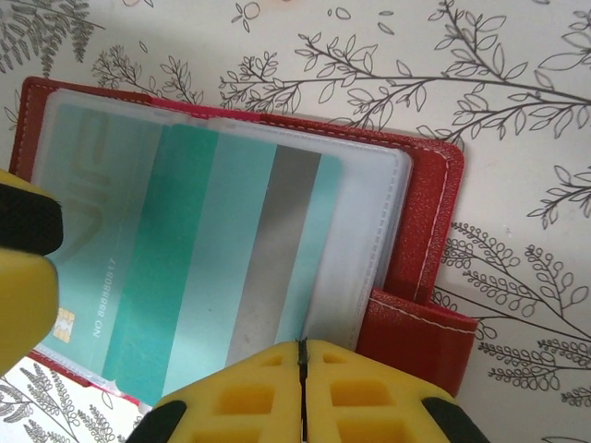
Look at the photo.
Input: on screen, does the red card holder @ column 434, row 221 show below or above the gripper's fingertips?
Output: Above.
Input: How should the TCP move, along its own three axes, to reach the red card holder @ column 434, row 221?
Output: Right 1.3 inches, then up 1.3 inches, then forward 0.5 inches.
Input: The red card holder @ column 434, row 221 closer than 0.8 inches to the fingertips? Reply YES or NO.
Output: NO.
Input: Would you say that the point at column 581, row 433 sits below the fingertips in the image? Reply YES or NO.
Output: YES.
